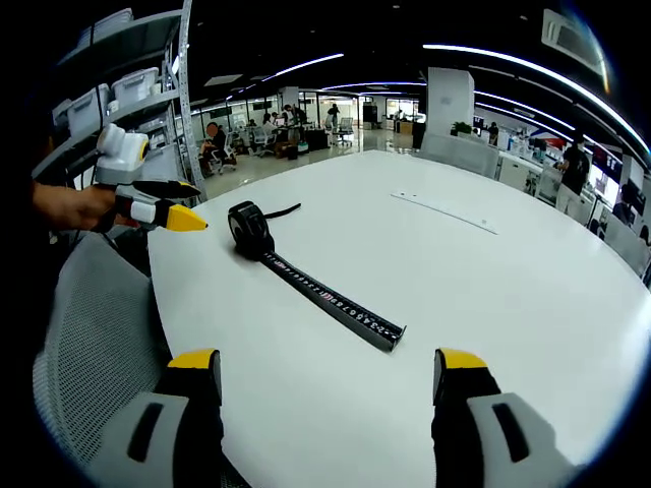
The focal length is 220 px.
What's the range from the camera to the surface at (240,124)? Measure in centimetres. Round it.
It's 498 cm away.
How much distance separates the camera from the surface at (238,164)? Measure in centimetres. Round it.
That's 442 cm.
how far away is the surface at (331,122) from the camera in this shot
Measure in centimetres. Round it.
516 cm, roughly.
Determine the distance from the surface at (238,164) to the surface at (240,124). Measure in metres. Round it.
About 1.72 m, straight-line.
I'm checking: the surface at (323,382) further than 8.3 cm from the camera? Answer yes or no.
yes
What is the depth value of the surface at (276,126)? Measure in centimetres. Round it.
About 445 cm.
